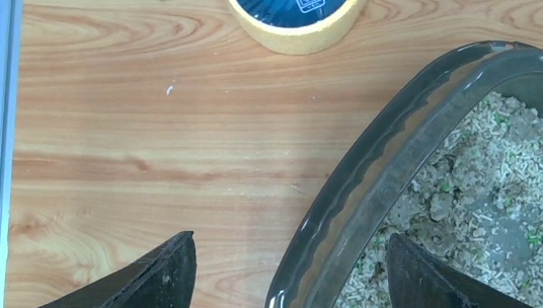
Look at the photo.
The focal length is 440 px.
the spot at (527, 99) depth (inches) = 11.1
depth of the spot at (327, 18) (inches) = 12.1
viewer distance to the spot at (292, 157) (inches) = 13.2
the spot at (92, 245) observed depth (inches) = 13.7
